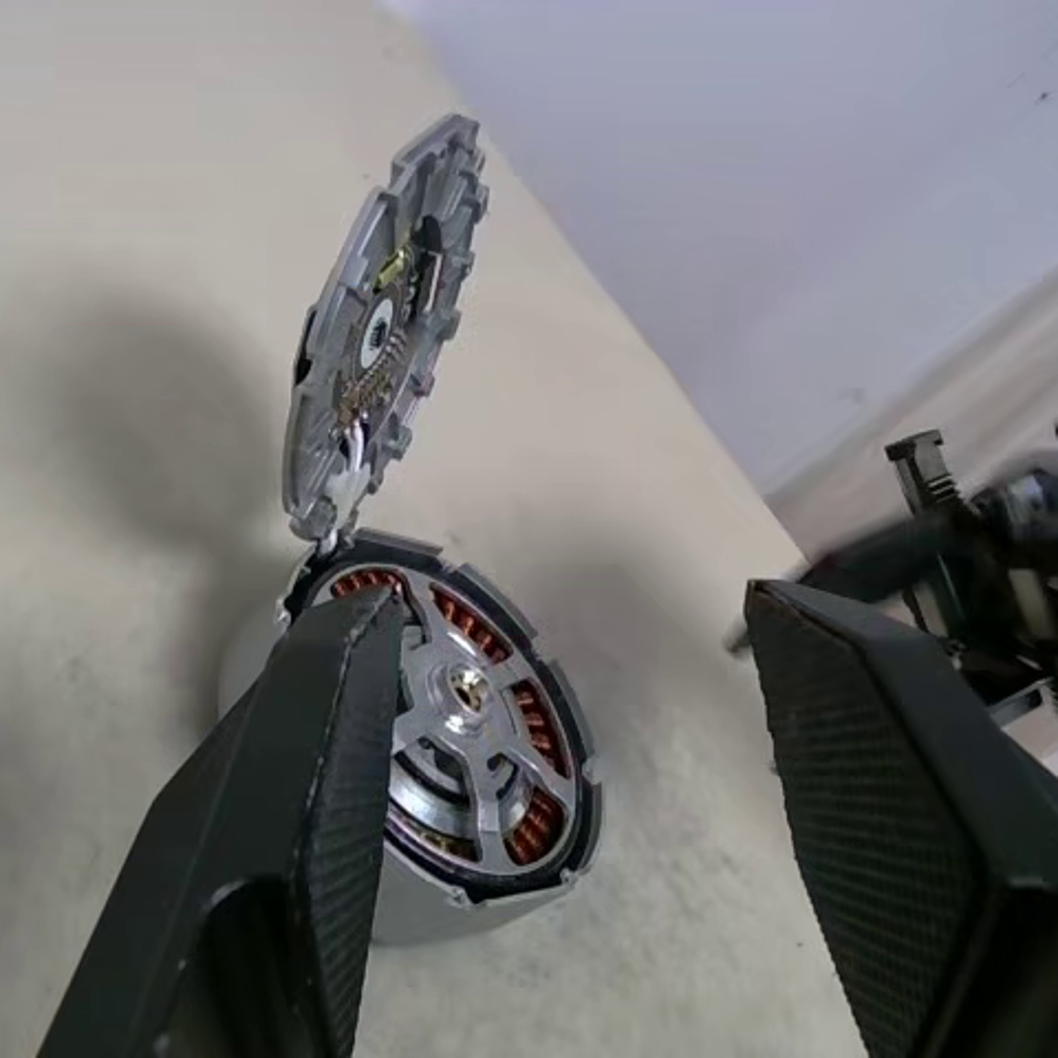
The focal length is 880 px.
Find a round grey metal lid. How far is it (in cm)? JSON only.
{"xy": [382, 318], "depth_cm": 18.5}
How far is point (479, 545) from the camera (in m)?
0.297
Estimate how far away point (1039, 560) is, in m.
0.214
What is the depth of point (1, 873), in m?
0.132
